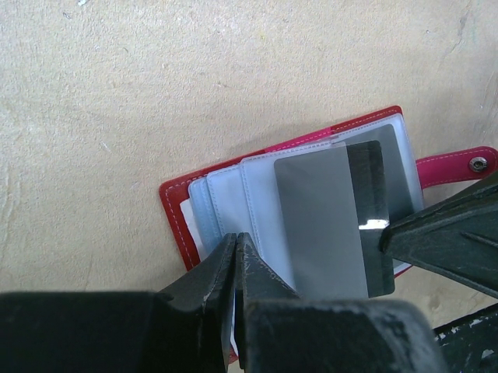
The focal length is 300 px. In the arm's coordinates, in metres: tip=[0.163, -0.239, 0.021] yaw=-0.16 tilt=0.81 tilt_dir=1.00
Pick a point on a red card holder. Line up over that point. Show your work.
Red card holder: pixel (452, 167)
Where the gripper would land: (227, 233)
Gap right in the picture: about 0.149 m
Gap up in the picture: about 0.034 m
Picture right, in the arm's axes = (cos(yaw), sin(yaw)) = (cos(-0.16), sin(-0.16)) = (0.987, -0.159)
Picture up, in the arm's axes = (-sin(yaw), cos(yaw)) = (0.159, 0.987)
Move = gap right * picture right + gap up * picture up = 0.149 * (0.987, -0.159) + 0.034 * (0.159, 0.987) = (0.152, 0.010) m
New position = tip + move = (0.163, -0.239) + (0.152, 0.010) = (0.315, -0.229) m
Distance to move = sqrt(0.152^2 + 0.010^2) = 0.152 m
Lined up before moving (within 0.02 m)? 0.152 >= 0.02, so no
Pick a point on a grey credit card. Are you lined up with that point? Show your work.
Grey credit card: pixel (332, 188)
Where the gripper would land: (227, 233)
Gap right in the picture: about 0.048 m
Gap up in the picture: about 0.024 m
Picture right, in the arm's axes = (cos(yaw), sin(yaw)) = (cos(-0.16), sin(-0.16)) = (0.987, -0.159)
Picture up, in the arm's axes = (-sin(yaw), cos(yaw)) = (0.159, 0.987)
Move = gap right * picture right + gap up * picture up = 0.048 * (0.987, -0.159) + 0.024 * (0.159, 0.987) = (0.051, 0.016) m
New position = tip + move = (0.163, -0.239) + (0.051, 0.016) = (0.214, -0.223) m
Distance to move = sqrt(0.051^2 + 0.016^2) = 0.053 m
Lined up (within 0.02 m)? 0.053 >= 0.02, so no
